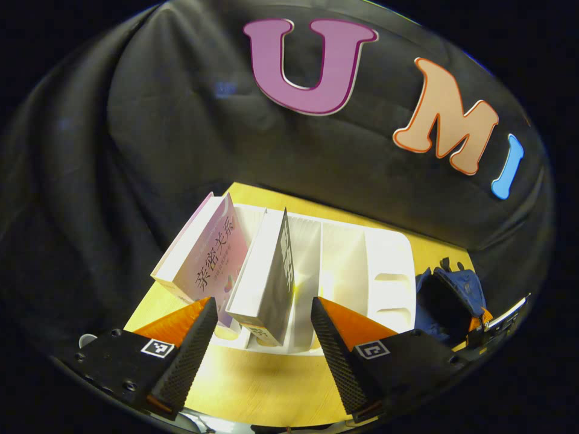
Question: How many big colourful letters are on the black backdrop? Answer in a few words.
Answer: Three letters

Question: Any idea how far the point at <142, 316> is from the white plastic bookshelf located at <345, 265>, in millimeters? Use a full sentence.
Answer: A straight line from the point at <142, 316> to the white plastic bookshelf located at <345, 265> would be 436 mm long.

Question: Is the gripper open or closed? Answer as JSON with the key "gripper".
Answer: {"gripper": "open"}

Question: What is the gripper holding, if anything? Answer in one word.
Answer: Nothing

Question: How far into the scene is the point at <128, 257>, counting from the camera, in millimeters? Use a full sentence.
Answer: Measured from the camera, the point at <128, 257> is 508 mm away.

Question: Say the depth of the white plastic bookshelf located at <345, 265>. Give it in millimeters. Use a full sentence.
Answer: Along the camera's viewing axis, the white plastic bookshelf located at <345, 265> is 374 mm out.

